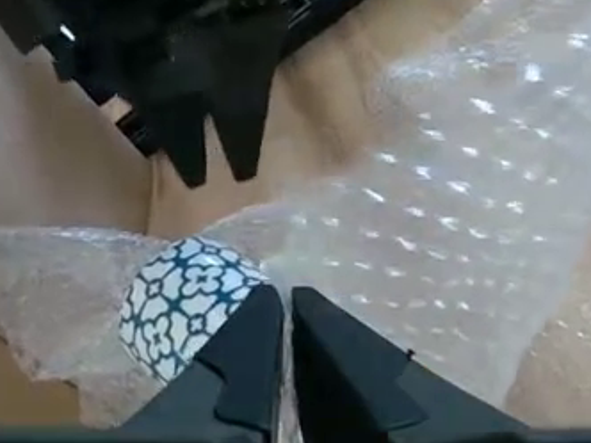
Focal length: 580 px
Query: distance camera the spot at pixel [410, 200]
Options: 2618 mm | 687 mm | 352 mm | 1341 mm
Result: 352 mm
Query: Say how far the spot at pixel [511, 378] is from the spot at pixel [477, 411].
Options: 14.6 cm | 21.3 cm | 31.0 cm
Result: 21.3 cm
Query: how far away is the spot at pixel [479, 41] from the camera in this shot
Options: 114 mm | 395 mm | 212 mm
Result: 395 mm
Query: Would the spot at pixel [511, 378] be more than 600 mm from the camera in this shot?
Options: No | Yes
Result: No
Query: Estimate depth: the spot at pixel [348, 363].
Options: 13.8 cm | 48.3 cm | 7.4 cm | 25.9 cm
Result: 7.4 cm
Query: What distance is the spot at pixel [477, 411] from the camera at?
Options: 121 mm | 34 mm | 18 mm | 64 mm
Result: 64 mm
